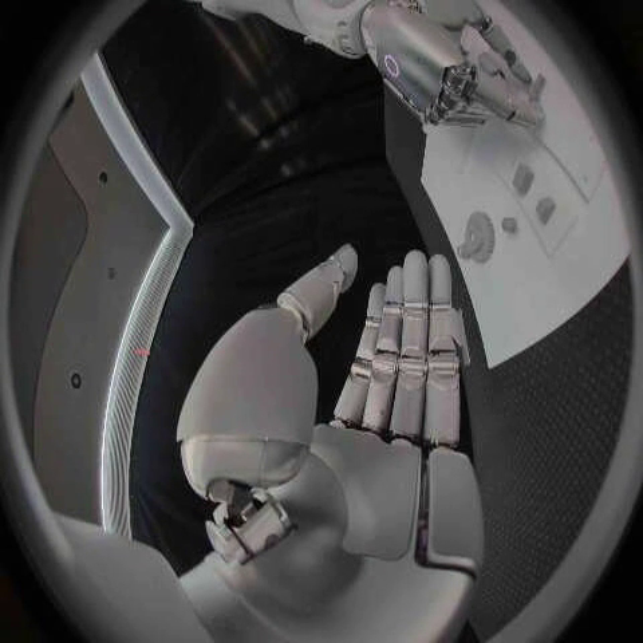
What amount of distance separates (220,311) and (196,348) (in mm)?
246

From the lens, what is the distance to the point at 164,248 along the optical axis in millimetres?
1267

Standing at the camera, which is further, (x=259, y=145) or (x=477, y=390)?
(x=259, y=145)

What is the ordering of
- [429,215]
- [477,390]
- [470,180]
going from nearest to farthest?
[470,180], [477,390], [429,215]

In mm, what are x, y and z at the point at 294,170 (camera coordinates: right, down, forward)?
(-246, -975, 1269)

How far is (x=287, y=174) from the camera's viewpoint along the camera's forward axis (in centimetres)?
129.4

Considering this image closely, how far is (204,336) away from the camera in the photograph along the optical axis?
975 mm

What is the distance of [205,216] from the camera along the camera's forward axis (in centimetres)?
155.7

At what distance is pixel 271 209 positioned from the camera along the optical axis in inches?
50.35

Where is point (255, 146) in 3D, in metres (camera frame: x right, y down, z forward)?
(-0.526, -1.066, 1.085)

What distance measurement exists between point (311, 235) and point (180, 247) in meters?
1.455

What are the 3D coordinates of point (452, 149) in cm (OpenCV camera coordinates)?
(21.0, -22.8, 20.5)

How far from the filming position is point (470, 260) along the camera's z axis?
0.242 m

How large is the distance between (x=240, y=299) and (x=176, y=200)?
1334 mm

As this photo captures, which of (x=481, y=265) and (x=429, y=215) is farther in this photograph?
(x=429, y=215)

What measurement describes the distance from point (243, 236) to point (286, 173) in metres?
0.544

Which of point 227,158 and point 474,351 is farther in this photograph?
point 227,158

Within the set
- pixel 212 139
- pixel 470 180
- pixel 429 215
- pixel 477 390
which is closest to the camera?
pixel 470 180

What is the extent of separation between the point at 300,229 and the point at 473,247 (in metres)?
1.032

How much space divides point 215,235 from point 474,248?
176.5 centimetres

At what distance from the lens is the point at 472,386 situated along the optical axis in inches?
10.92

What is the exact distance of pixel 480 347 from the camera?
24.5 centimetres

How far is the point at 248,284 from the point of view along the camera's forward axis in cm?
102.6
